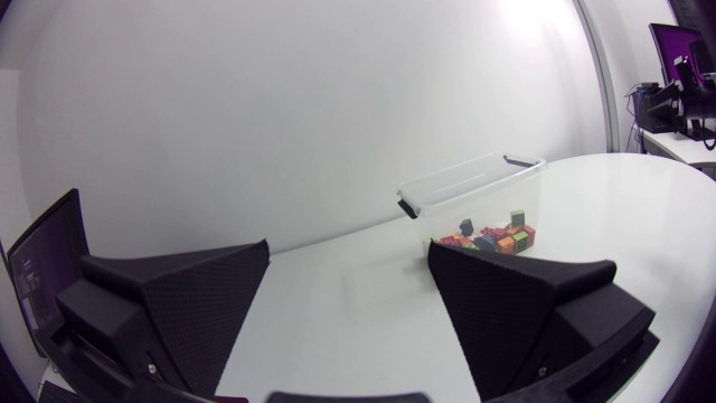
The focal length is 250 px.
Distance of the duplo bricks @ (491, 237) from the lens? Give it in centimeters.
That's 40.3 cm.

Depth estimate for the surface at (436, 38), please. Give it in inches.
About 28.3 in from the camera.

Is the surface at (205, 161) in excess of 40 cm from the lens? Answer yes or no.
yes

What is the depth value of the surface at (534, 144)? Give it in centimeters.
81.2 cm, roughly.

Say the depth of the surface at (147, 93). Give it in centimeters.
Looks like 68.6 cm.

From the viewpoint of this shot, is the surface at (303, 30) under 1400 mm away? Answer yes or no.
yes

